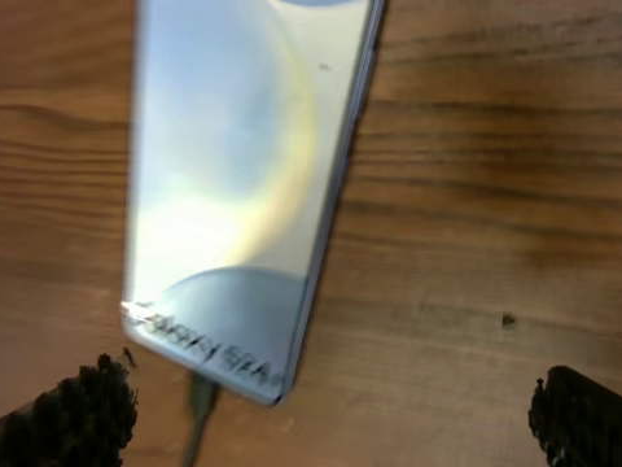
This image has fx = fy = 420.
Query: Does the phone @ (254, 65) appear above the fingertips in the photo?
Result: Yes.
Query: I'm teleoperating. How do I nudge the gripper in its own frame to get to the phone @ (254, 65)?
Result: Left by 0.026 m / up by 0.064 m / forward by 0.058 m.
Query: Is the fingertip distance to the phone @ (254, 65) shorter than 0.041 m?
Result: No.
